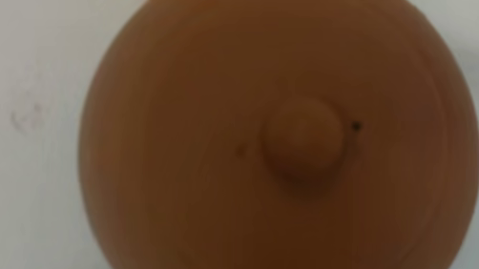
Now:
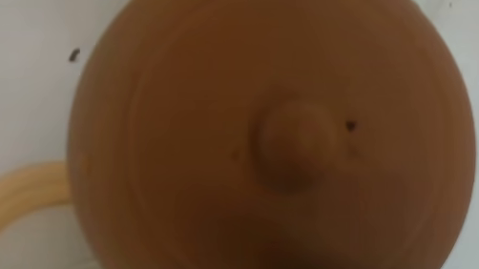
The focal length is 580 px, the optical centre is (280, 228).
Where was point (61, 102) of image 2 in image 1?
hidden
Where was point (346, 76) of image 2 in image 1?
[394, 47]
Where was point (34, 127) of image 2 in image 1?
hidden
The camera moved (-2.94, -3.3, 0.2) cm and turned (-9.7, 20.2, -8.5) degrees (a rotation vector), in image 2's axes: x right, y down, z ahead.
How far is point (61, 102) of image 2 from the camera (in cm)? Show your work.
Same point in image 1: hidden, so can't triangulate
Estimated depth ~ 19.5 cm
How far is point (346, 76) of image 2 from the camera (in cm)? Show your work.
Same point in image 1: (394, 47)
Lens distortion: small
Corrected for the turn = (394, 47) rotated by (9.7, -20.2, 8.5) degrees = (223, -60)
Disparity in y = -60 - 76 = -136 px
Pixels from centre = -60 - 228 = -288 px
Depth = (focal length * move down - pixels from centre * move ahead) / disparity = (580 * (-3.3) - (-288) * 0.2) / (-136) = (-1914 - (-57.6)) / (-136) = -1856.4 / (-136) = 13.7 cm
